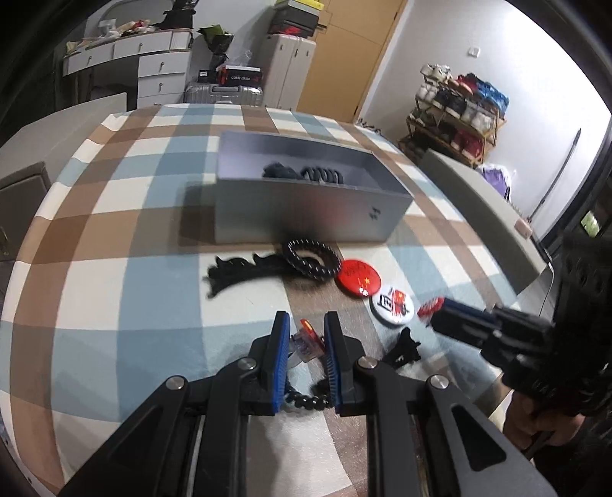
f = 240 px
Let me know the depth of the point at (269, 60).
A. 247 millimetres B. 2494 millimetres C. 1153 millimetres D. 534 millimetres
-> C. 1153 millimetres
what is distance of the point at (421, 270) to the camera
A. 244 millimetres B. 497 millimetres
-> A. 244 millimetres
Say the depth of the point at (127, 133).
A. 277 millimetres B. 190 millimetres
-> A. 277 millimetres
Give me the range from the camera to the point at (129, 339).
A. 318 millimetres B. 191 millimetres C. 115 millimetres D. 528 millimetres
-> C. 115 millimetres
How far does the camera sit from the point at (494, 210)?
A. 761 millimetres B. 1509 millimetres C. 194 millimetres D. 384 millimetres
-> D. 384 millimetres
From where this photo was taken, how far away is the point at (242, 168)?
A. 399 millimetres B. 80 millimetres C. 137 millimetres D. 234 millimetres
-> D. 234 millimetres
